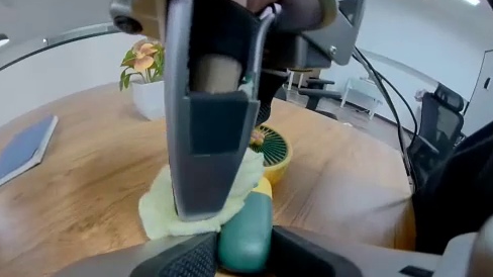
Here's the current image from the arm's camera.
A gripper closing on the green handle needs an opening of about 2.9 centimetres.
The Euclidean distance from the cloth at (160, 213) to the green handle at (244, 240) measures 6.2 centimetres.
